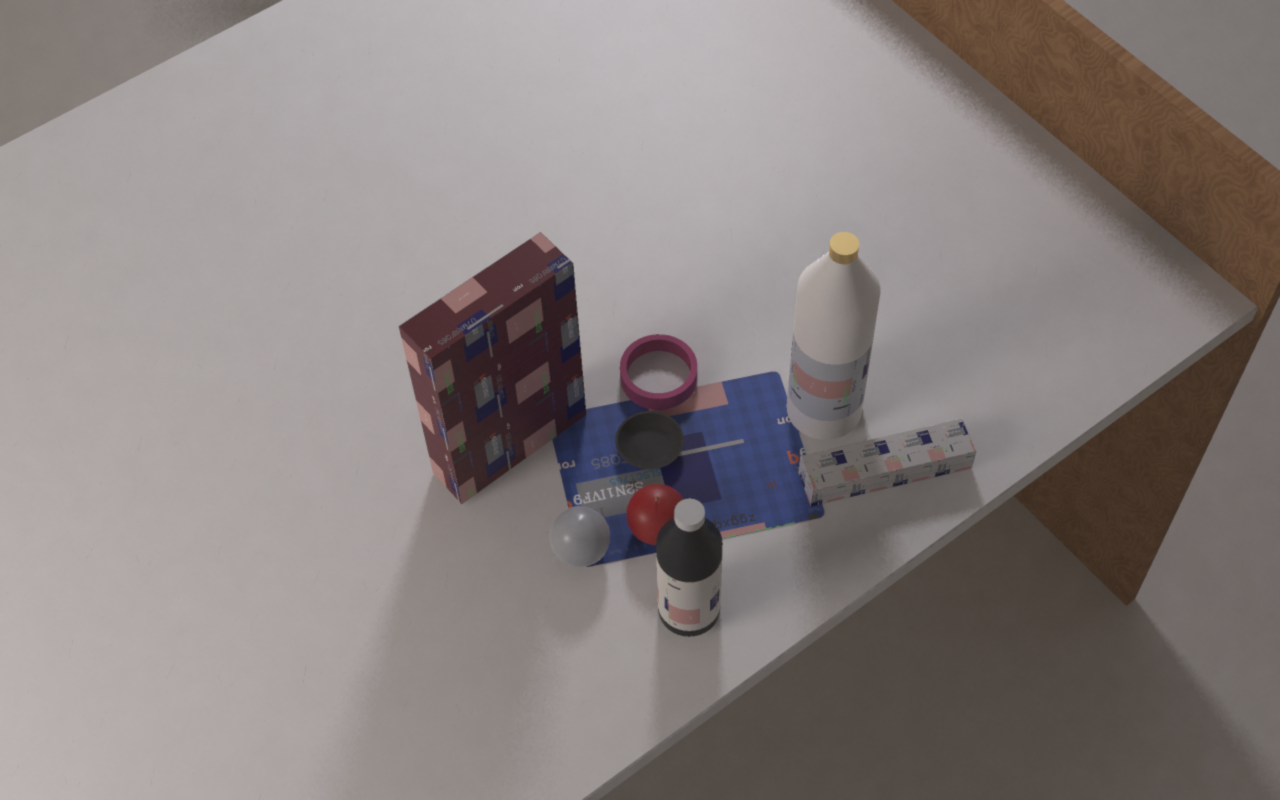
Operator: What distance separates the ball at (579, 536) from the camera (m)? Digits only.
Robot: 1.90
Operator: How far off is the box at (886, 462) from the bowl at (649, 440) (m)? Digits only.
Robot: 0.27
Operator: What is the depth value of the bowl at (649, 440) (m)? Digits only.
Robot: 2.04
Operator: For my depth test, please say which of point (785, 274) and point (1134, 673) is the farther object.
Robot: point (1134, 673)
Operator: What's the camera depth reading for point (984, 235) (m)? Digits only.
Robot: 2.20
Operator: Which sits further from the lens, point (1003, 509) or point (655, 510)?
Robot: point (1003, 509)
